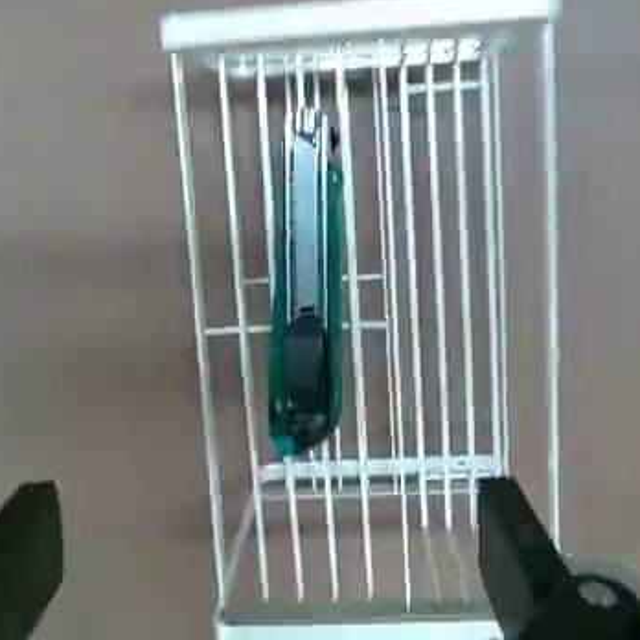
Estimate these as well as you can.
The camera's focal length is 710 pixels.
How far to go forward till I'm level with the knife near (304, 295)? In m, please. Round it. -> 0.24 m.
